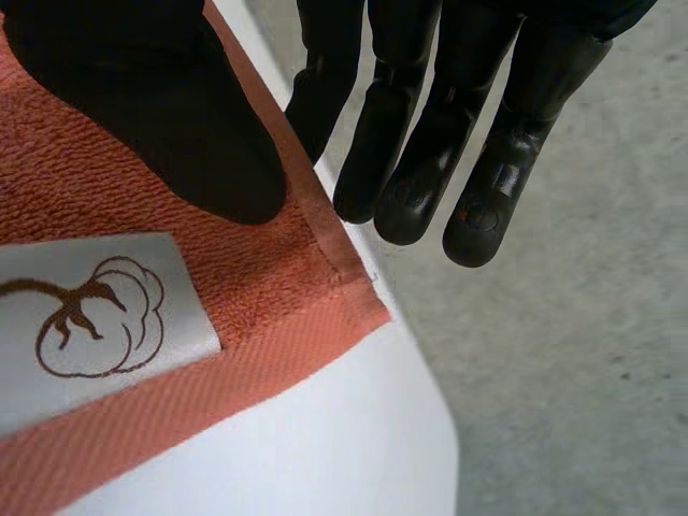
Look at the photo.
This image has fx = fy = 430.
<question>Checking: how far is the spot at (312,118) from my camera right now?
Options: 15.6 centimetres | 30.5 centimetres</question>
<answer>15.6 centimetres</answer>
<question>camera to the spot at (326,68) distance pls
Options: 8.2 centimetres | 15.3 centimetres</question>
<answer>15.3 centimetres</answer>
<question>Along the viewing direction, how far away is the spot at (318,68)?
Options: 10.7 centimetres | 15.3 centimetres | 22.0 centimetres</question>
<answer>15.3 centimetres</answer>
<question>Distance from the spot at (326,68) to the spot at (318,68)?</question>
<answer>0.3 centimetres</answer>
